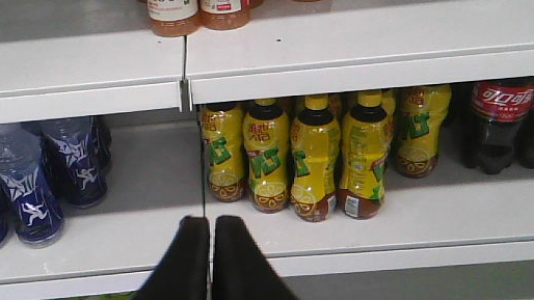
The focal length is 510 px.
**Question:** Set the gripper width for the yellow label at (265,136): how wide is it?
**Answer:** About 5.4 cm.

